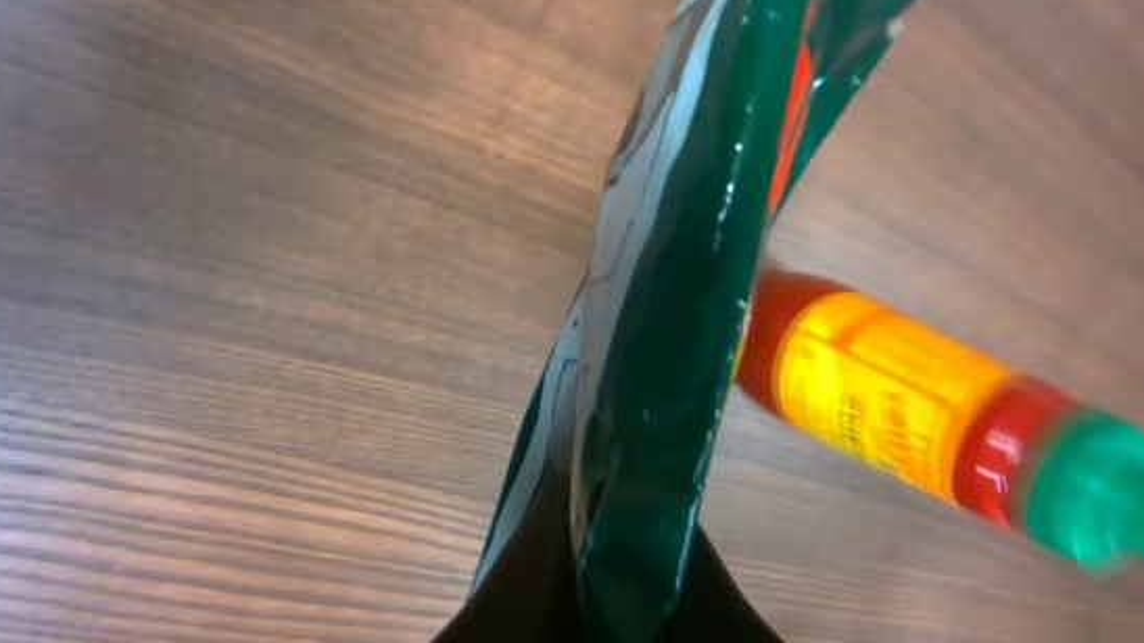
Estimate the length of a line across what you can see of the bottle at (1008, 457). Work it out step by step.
Physical size ≈ 4.3 cm
Endpoints: (981, 514), (1045, 382)
Size in the image = sqrt((1045 - 981)^2 + (514 - 382)^2) = 147 px
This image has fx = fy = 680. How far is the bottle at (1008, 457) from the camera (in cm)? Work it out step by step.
Distance = focal length * physical size / size in the image = 680 * 4.3 / 147 = 19.9 cm
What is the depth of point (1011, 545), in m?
0.430
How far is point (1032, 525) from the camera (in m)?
0.181
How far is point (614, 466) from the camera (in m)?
0.065
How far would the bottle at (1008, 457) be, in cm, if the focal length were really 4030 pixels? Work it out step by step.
Distance = focal length * physical size / size in the image = 4030 * 4.3 / 147 = 117.9 cm
